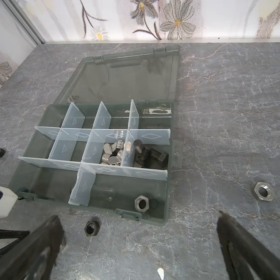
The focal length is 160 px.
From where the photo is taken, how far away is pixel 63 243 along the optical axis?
0.277 m

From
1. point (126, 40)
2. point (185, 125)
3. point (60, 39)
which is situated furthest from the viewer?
point (60, 39)

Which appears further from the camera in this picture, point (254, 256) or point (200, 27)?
point (200, 27)

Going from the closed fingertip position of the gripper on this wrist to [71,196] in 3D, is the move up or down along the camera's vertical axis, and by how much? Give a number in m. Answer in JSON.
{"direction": "down", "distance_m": 0.035}

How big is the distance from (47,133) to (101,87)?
0.171 meters

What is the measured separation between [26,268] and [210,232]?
234 millimetres

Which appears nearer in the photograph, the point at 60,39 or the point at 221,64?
the point at 221,64

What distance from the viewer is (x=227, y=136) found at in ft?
0.943

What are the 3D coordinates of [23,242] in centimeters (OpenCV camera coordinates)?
(-5.1, 4.2, 7.0)

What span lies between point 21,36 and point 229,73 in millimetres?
769

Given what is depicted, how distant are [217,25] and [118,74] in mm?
289

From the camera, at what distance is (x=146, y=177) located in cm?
27.8

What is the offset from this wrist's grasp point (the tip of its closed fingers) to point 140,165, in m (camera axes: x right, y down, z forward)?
(0.002, -0.006, 0.178)

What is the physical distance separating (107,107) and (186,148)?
178mm

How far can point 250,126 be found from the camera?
28.5 cm

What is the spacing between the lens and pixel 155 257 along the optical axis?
237mm

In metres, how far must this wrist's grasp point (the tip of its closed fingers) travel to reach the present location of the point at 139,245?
0.184

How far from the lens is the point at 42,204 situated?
31.9cm

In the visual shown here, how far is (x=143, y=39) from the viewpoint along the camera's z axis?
0.511m

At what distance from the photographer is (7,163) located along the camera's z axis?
0.392m

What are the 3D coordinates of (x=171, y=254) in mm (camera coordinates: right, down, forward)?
(46, 154, 234)

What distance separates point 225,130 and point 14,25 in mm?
810

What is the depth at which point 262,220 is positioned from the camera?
22.5 cm

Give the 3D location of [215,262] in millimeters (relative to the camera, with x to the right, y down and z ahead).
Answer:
(101, 153, 219)

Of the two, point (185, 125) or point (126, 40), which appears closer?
point (185, 125)

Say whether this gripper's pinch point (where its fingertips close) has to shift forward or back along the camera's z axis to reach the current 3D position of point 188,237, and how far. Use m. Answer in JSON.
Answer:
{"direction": "forward", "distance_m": 0.142}

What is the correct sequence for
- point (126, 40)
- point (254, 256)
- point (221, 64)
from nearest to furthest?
point (254, 256), point (221, 64), point (126, 40)
